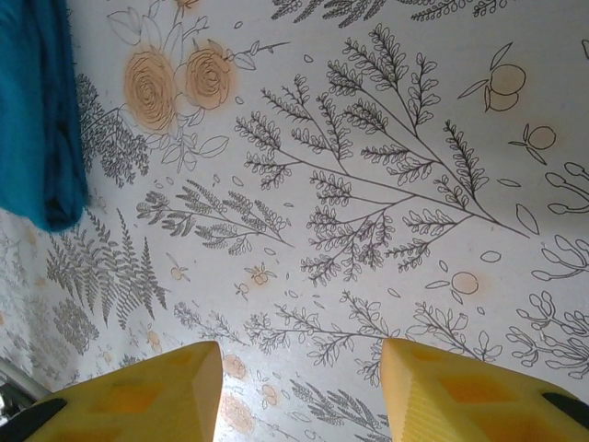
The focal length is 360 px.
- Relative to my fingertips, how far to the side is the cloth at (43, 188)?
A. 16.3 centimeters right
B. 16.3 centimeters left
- B
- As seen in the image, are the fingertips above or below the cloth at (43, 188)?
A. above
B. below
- B
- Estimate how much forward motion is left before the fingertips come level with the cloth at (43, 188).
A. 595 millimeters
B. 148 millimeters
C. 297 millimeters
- B
